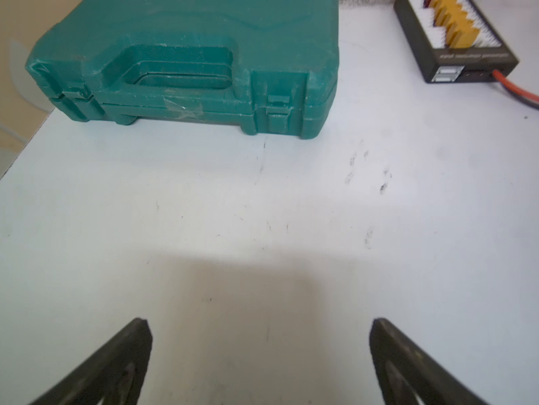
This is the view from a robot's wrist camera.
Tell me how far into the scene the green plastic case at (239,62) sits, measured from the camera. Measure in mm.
153
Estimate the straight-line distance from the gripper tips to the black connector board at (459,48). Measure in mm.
273
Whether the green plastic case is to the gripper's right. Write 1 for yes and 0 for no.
0
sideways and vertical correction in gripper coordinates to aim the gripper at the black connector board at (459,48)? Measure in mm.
right 178; up 111
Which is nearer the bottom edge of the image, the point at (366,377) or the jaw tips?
the point at (366,377)
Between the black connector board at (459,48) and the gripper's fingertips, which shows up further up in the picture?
the black connector board at (459,48)
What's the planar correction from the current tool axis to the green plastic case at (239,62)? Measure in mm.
left 14; up 97
